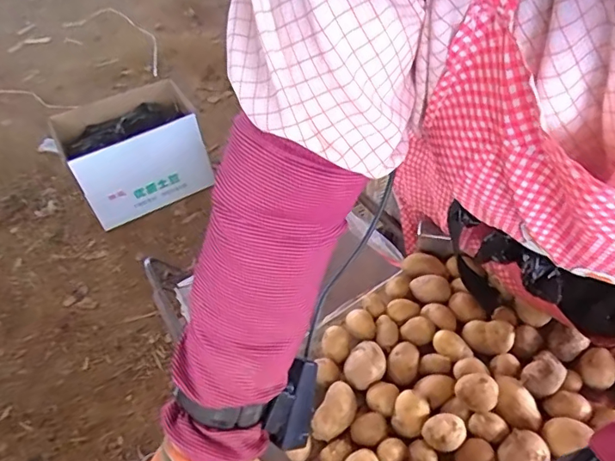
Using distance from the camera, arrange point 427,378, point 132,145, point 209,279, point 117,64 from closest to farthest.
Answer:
point 209,279 < point 427,378 < point 132,145 < point 117,64

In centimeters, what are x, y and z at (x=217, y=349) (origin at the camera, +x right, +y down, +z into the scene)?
(-6.3, 8.3, 34.7)

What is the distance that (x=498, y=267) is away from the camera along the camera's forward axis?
0.479 meters

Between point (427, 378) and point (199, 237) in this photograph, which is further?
point (199, 237)

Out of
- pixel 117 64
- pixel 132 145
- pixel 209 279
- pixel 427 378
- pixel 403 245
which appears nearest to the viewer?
pixel 209 279

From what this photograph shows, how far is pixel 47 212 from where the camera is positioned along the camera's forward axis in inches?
58.27

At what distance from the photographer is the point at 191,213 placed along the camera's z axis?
1.502 m

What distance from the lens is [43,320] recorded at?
1.298 m

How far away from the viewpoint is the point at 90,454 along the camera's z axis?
43.89 inches

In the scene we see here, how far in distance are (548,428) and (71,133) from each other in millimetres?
1323

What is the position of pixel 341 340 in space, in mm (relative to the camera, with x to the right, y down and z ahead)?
(35, 114, 520)

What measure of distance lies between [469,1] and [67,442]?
1.232 meters

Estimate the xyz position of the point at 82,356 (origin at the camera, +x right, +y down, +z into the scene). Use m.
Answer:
(-0.562, 0.314, 1.251)

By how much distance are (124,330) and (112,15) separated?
1184mm

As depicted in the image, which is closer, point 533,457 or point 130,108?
point 533,457

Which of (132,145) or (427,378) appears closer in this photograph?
(427,378)

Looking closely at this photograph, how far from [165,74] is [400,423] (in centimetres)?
162.7

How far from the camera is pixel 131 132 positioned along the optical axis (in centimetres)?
135.6

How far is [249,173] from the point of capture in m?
0.297

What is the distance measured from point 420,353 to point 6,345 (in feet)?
3.751

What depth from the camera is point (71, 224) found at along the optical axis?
58.30 inches

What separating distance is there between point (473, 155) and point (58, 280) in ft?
4.381

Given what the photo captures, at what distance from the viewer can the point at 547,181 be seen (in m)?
0.262
